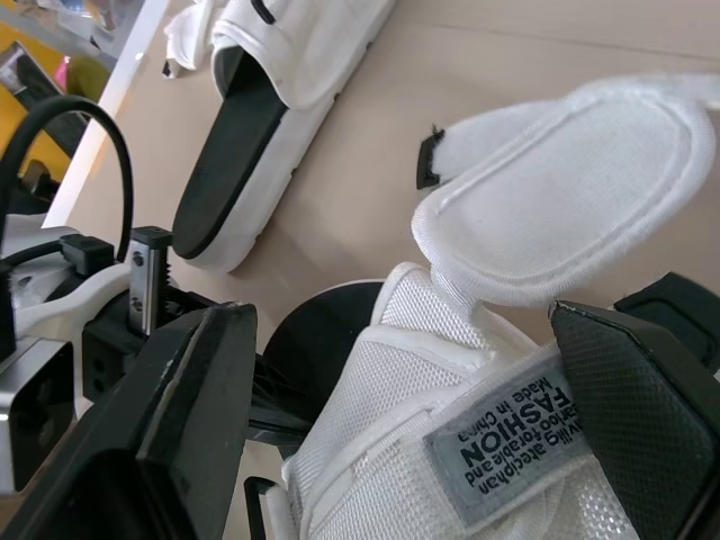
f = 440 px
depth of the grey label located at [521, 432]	8.5 centimeters
